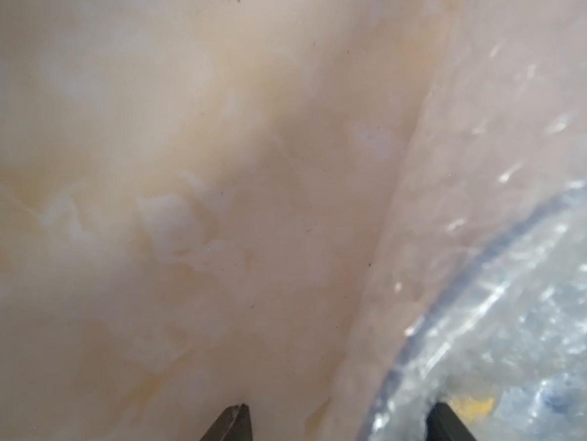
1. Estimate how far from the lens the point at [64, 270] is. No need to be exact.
about 3 in
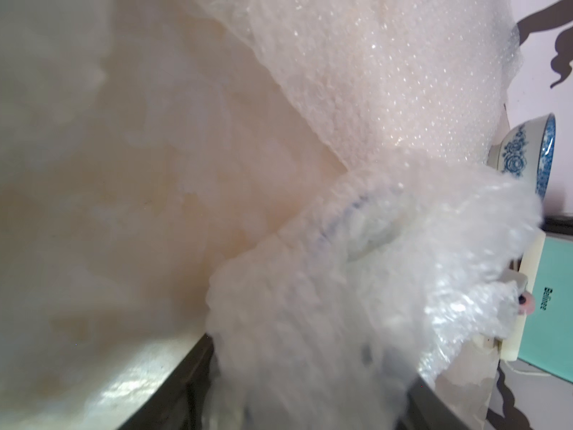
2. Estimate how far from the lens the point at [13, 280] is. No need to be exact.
about 3 in
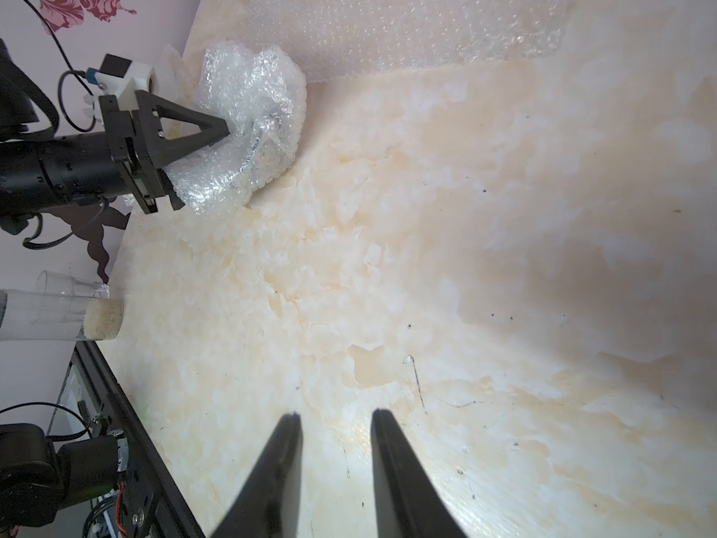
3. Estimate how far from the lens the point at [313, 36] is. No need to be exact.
about 14 in
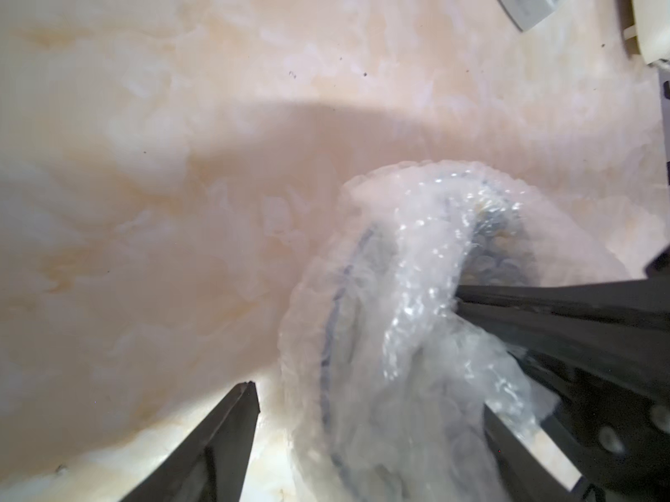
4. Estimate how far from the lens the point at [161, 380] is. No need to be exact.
about 4 in
